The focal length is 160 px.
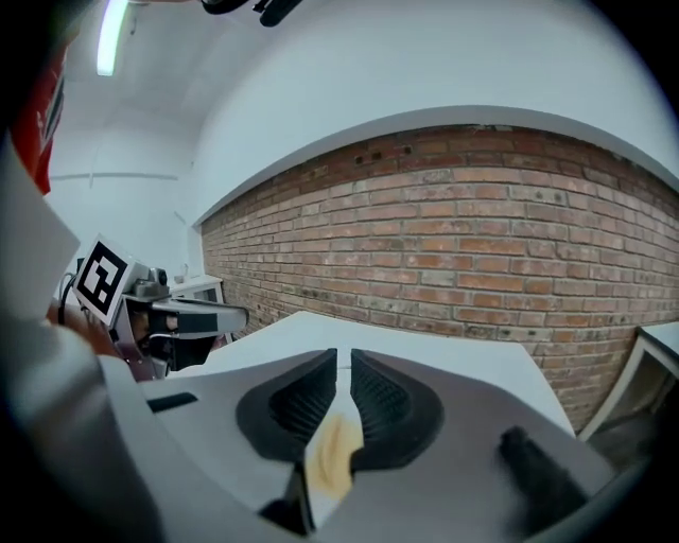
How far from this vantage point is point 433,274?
51.3 cm

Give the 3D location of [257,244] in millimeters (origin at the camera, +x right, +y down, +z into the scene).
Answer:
(-592, -179, 1012)

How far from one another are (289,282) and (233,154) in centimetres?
100.2

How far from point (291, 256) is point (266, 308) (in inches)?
18.45

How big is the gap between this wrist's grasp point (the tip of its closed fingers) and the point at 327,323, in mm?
482

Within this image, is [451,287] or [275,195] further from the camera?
[275,195]

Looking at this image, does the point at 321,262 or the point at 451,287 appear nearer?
the point at 451,287

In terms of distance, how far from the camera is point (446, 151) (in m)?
0.425

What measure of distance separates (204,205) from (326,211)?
147.4 cm

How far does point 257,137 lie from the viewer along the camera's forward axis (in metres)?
0.701

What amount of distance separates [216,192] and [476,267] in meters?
1.705

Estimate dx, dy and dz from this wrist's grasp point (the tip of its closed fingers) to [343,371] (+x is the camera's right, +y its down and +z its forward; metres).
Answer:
(0.005, 0.175, 0.220)

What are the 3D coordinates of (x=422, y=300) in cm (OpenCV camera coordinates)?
(28.4, 10.9, 54.2)

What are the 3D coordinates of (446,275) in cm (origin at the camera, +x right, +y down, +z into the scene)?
(34.6, 1.6, 49.2)

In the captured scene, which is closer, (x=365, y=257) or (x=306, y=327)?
(x=306, y=327)

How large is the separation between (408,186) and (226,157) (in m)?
1.337

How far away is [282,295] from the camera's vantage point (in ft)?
3.048

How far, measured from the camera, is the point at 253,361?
1.143 ft

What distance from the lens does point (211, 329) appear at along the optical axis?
0.426 ft

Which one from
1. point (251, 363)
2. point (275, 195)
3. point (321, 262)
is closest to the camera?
point (251, 363)

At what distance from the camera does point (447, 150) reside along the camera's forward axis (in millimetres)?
422

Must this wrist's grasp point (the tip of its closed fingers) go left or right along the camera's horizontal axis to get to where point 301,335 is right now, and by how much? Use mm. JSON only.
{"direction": "left", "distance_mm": 127}

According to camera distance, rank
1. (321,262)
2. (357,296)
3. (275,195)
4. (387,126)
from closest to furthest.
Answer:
(387,126), (357,296), (321,262), (275,195)

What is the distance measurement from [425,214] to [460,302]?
32.6 centimetres

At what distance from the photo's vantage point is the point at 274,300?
98.6cm

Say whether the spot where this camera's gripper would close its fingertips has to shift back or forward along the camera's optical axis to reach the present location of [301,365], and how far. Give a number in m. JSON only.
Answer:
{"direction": "back", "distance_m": 0.024}

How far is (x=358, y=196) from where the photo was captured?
61.5cm
